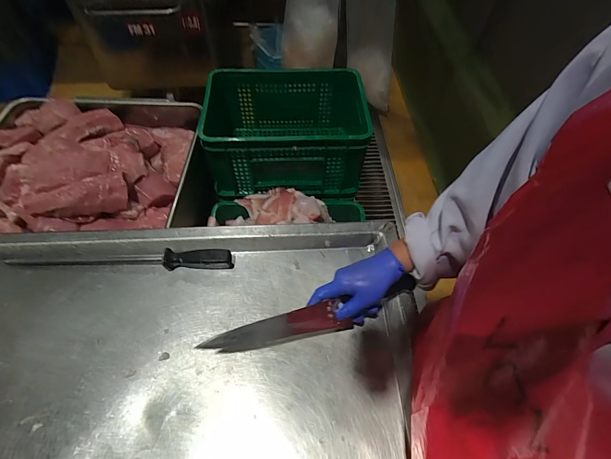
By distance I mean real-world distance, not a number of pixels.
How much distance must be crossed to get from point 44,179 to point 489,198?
1.00 m

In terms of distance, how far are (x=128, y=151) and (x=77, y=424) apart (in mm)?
713

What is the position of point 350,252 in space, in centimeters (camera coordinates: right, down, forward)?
(9.0, 4.6, 65.5)

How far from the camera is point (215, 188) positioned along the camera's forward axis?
1.13 metres

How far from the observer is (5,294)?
0.58 meters

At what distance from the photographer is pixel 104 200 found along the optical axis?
0.84 m

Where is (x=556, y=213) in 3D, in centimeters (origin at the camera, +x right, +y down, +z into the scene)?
(17.8, -1.1, 23.3)

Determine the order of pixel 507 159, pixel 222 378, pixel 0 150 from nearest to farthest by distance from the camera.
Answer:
pixel 507 159 → pixel 222 378 → pixel 0 150

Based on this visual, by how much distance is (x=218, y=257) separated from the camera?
0.60m

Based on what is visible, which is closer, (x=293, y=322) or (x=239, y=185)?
(x=293, y=322)

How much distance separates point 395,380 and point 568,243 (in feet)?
1.24

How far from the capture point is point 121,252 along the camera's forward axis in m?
0.62

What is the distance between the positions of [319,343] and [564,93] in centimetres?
46.4

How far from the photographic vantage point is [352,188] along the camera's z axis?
118.0 centimetres

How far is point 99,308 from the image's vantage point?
0.58 m

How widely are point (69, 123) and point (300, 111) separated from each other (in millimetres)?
790

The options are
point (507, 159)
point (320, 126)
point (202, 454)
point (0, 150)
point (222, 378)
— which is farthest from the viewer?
point (320, 126)

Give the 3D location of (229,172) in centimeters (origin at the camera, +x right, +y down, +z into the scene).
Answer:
(-24.2, -18.4, 105.9)

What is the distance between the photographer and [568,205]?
22.7cm

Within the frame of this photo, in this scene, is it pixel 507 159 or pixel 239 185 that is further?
pixel 239 185

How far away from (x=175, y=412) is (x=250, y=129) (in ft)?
3.42

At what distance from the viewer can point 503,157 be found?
0.39m

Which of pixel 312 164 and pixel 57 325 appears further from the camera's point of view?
pixel 312 164
